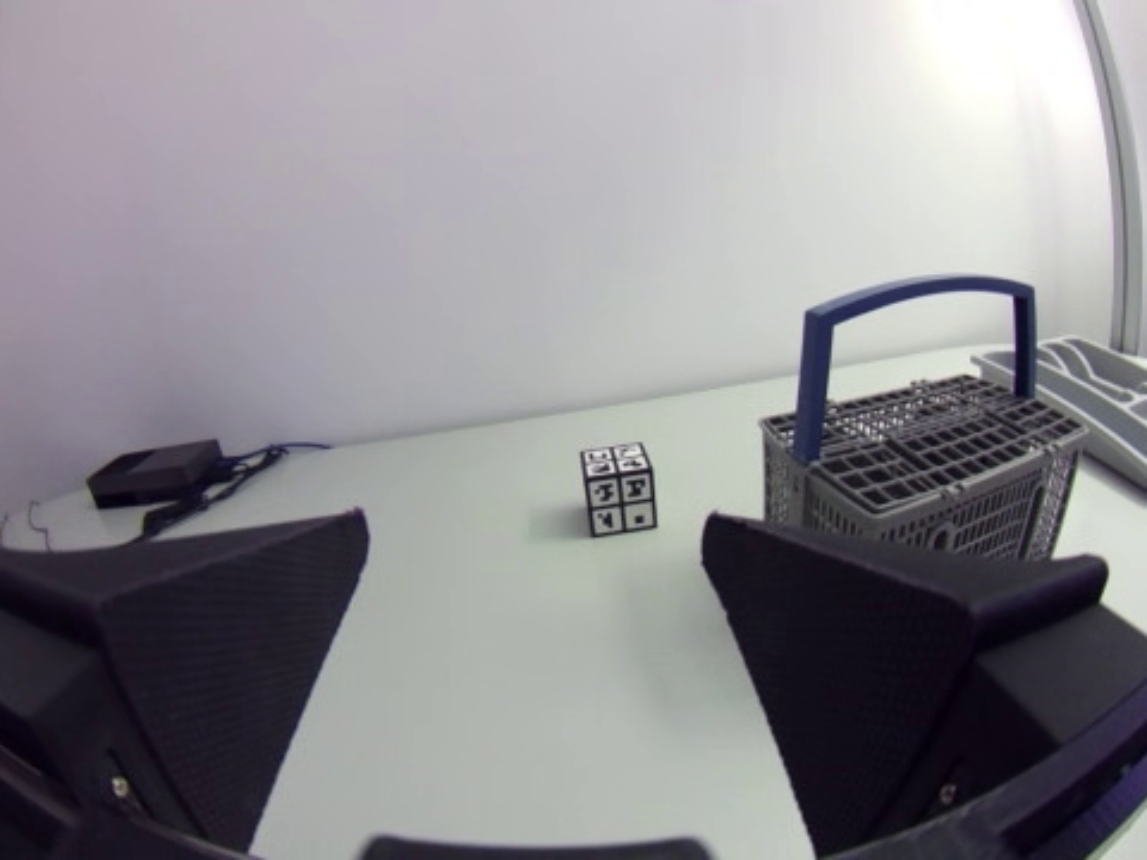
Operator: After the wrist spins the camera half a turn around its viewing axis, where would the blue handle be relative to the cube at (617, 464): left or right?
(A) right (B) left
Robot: B
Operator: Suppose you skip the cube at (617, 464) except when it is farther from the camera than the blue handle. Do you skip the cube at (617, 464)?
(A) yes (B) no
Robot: B
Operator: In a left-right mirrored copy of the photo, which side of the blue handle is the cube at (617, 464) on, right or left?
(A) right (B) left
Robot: A
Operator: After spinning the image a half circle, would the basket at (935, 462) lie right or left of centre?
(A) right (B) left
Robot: B
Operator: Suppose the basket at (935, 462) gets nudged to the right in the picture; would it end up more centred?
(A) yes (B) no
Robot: B
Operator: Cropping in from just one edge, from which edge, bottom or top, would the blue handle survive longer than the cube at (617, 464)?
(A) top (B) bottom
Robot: B
